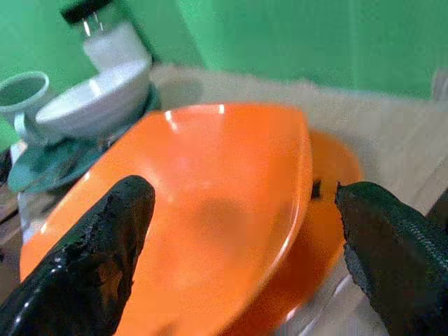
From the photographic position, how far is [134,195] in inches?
3.35

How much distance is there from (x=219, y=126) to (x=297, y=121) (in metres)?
0.07

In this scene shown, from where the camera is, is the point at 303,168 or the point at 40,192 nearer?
the point at 303,168

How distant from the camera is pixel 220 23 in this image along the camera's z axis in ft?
1.08

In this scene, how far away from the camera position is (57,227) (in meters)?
0.21

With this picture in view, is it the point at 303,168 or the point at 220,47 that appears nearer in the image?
the point at 303,168

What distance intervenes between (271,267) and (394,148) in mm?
140

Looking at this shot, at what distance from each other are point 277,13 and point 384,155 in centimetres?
16.0

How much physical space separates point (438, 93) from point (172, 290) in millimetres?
231

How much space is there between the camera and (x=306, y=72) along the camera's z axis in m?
0.28

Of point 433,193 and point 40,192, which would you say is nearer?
point 433,193

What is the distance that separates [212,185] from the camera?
22.7 cm

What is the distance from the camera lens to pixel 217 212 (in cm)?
21.1

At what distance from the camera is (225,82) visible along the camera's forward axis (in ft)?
1.23

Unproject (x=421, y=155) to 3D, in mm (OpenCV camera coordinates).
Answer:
(134, -6, 191)

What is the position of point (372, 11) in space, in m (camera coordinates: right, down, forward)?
(0.105, -0.108, 0.198)

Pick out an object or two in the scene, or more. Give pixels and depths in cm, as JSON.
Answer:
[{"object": "orange bowl", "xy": [211, 211], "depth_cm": 21.4}]

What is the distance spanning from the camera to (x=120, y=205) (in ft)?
0.25
